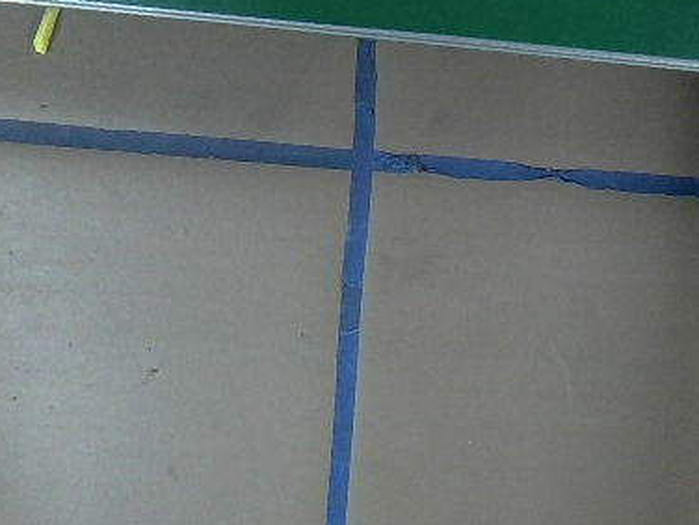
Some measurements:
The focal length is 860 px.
If I'm looking through this camera, how far away is the surface at x=638, y=498? Roughly is fine.

roughly 44 cm

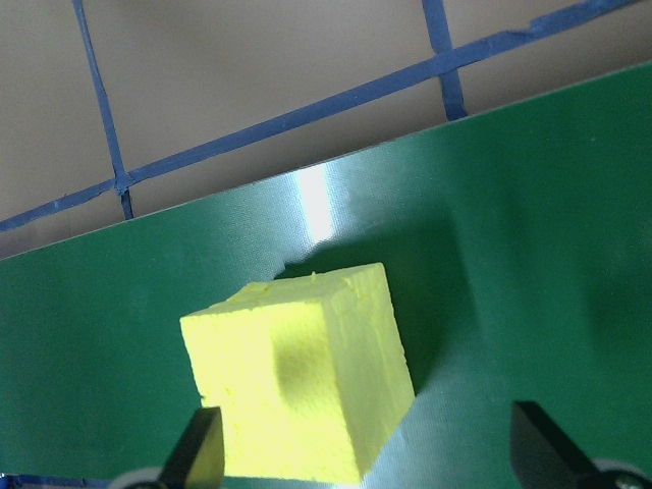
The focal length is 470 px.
If I'm looking through this camera, how far away is the surface at x=152, y=436? Roughly is fine.

roughly 27 cm

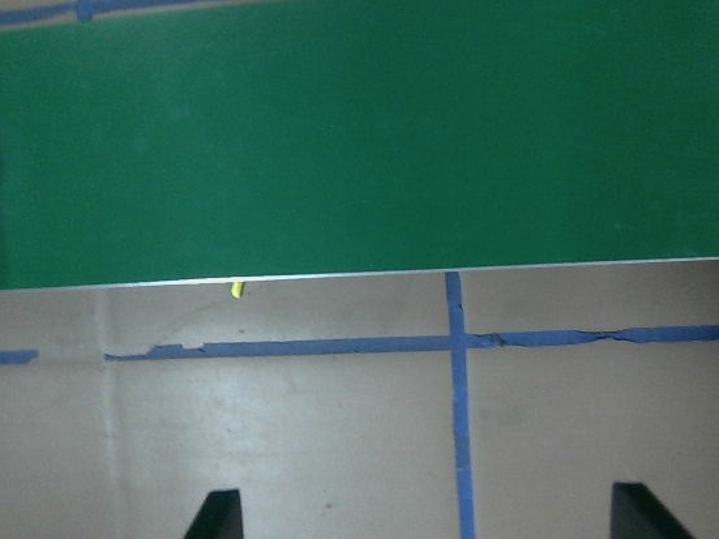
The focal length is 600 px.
If I'm looking through this camera, how far away is the surface at x=697, y=373? Roughly is fine.

roughly 37 cm

